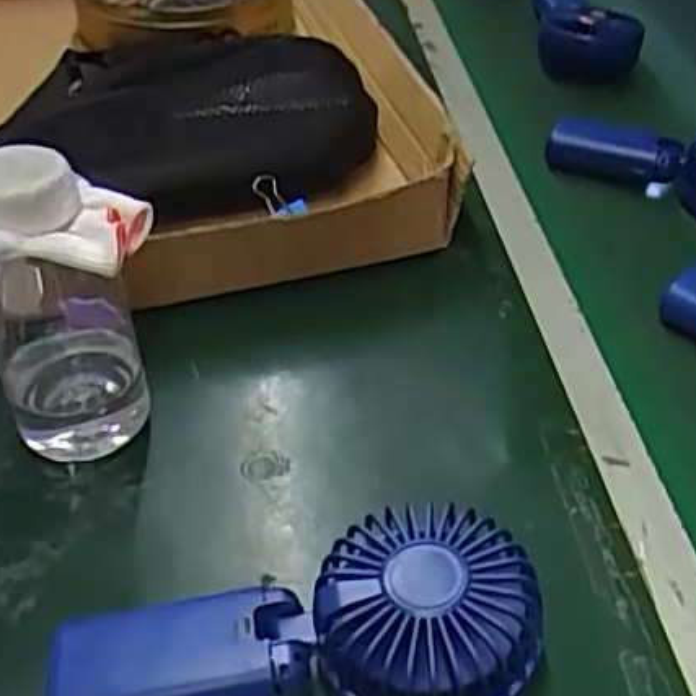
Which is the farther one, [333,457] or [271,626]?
[333,457]

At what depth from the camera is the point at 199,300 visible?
1.770 feet

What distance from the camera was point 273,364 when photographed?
51.8 cm

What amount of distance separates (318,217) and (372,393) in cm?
10.4

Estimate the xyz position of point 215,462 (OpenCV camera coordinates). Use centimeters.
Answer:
(-6.4, 5.5, 45.0)

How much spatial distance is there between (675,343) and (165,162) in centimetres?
32.8

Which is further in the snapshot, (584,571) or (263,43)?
(263,43)

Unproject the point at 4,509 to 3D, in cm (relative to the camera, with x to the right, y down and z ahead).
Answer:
(-15.6, 7.3, 42.7)

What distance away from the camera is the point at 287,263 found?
0.537 meters

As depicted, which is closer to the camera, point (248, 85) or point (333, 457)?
point (333, 457)

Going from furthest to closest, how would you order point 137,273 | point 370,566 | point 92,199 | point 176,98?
point 176,98, point 137,273, point 92,199, point 370,566

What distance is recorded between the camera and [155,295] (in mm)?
529

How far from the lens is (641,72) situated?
32.48 inches

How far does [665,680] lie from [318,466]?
18.1 cm

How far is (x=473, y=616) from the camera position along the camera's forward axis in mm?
336

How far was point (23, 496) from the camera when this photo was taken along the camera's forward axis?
434 millimetres

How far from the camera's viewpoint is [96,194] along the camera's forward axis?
0.395 meters

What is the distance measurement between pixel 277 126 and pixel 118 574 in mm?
332

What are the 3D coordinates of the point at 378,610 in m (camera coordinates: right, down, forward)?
(0.011, 0.096, 0.340)

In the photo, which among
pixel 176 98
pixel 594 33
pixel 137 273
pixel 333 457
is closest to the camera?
pixel 333 457

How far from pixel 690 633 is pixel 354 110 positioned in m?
0.400

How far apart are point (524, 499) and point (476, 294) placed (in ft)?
0.498

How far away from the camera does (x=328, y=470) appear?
44.9 centimetres
